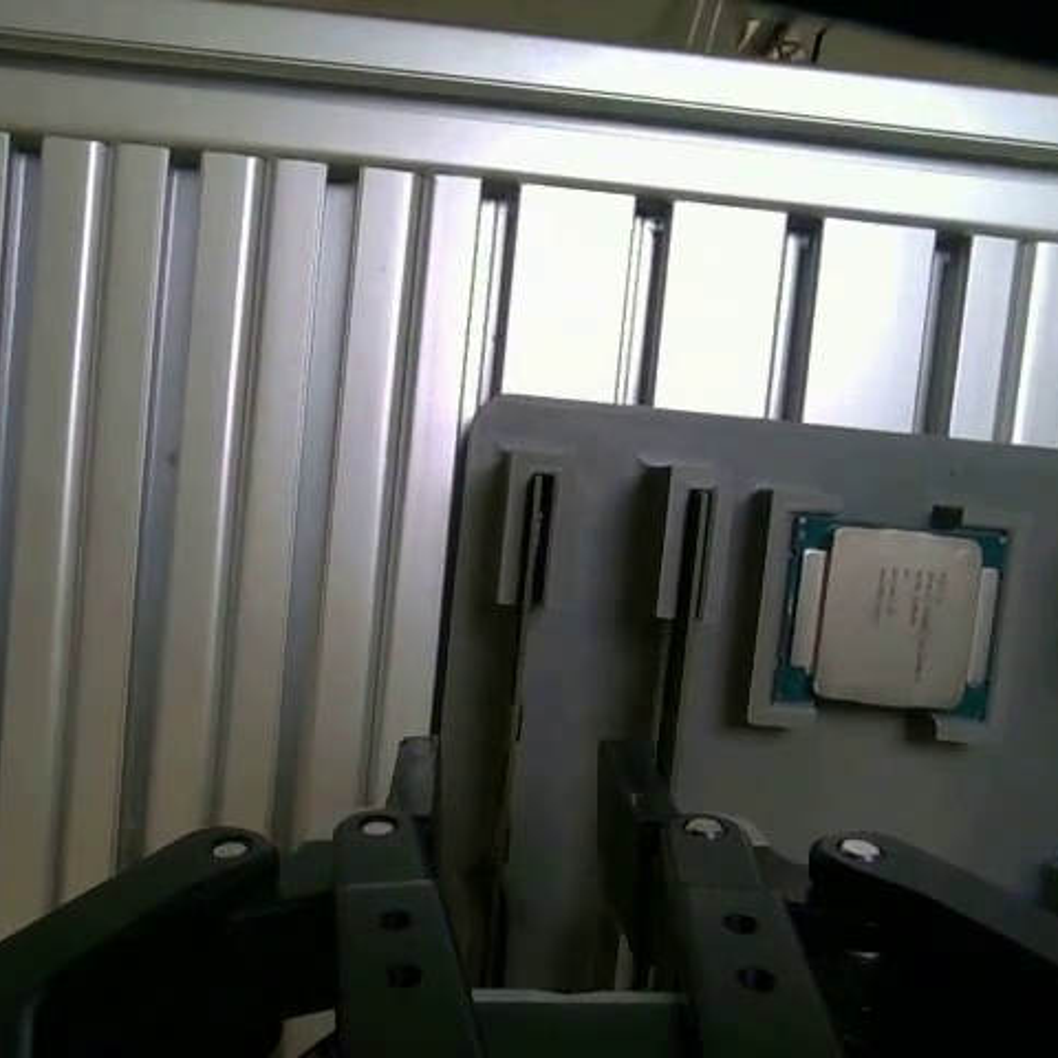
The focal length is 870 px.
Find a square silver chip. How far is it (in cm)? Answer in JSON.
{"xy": [900, 596], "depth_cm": 20.6}
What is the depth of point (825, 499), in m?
0.207
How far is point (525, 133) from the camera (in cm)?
22.1
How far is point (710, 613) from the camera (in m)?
0.196
